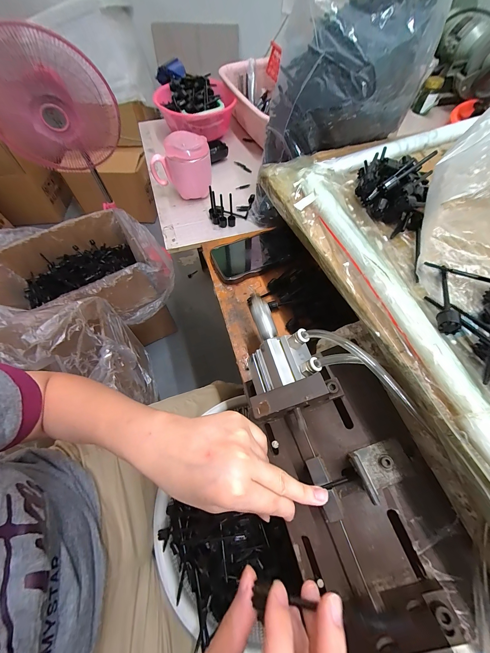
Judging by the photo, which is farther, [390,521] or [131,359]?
[131,359]

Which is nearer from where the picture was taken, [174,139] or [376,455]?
[376,455]

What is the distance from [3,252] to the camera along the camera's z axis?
83.1cm

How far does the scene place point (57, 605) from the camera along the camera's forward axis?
0.23m

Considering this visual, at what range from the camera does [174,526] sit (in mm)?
397

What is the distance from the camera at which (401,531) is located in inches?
8.67

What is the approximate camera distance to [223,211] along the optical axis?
0.48 metres

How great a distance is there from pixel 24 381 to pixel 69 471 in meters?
0.18

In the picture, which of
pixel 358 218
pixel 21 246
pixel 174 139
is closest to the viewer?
pixel 358 218

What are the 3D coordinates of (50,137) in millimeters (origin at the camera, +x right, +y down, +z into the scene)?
(-591, -574, 754)

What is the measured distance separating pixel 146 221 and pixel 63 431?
4.940 feet

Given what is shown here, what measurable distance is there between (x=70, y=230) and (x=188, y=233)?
681 millimetres

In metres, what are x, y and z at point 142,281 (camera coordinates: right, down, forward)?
(-0.337, -0.148, 0.818)

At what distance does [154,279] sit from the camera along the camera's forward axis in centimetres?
84.6

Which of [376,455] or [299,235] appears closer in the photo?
[376,455]

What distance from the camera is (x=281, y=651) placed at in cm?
12.5

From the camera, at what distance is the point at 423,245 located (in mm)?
260

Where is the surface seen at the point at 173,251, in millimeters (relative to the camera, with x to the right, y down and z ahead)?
(-132, -139, 458)

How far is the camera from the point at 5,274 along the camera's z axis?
2.730 ft

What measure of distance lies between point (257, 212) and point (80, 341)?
52.1 centimetres

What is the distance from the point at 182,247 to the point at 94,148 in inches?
27.35

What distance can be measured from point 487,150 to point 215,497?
0.34 m

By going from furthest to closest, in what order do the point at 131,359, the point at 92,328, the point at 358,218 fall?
1. the point at 131,359
2. the point at 92,328
3. the point at 358,218
